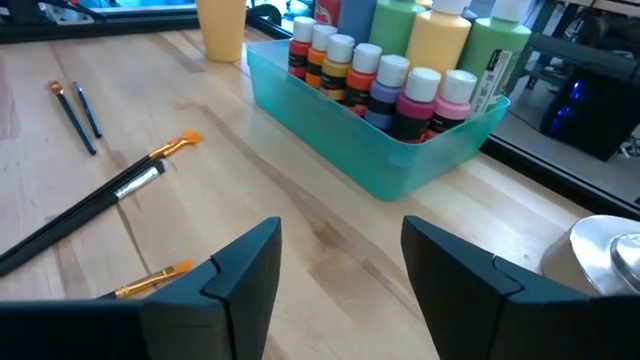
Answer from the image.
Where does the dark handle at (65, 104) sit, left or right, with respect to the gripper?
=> left
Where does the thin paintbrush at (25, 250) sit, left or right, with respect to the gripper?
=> left
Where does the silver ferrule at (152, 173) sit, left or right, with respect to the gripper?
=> left
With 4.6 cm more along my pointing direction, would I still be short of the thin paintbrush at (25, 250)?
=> yes
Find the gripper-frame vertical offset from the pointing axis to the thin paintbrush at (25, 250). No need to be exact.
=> down by 0.06 m
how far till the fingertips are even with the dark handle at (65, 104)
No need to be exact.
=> 0.26 m
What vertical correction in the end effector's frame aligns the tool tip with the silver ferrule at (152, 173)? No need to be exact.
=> down by 0.04 m
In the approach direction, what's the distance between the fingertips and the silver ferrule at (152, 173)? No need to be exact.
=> 0.17 m
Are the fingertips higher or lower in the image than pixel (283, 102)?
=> lower
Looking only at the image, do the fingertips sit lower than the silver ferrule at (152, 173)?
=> yes
